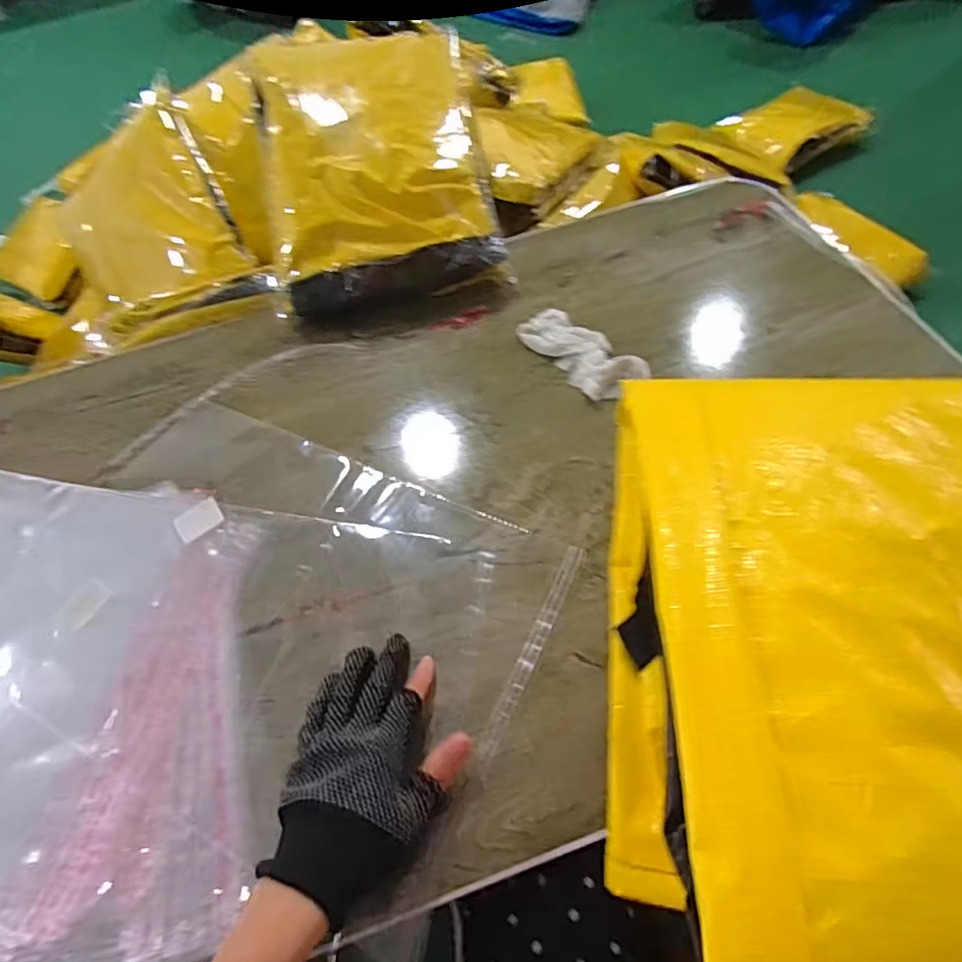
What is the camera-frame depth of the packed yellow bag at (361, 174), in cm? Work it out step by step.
Edges: (335, 38), (397, 302)
True size across the line of sight ≈ 30.7 cm
Size in pixels = √((397 - 335)² + (302 - 38)²) = 271 px
Focal length ≈ 580 px
Depth = focal length × true size / size in pixels = 580 × 30.7 / 271 = 65.7 cm
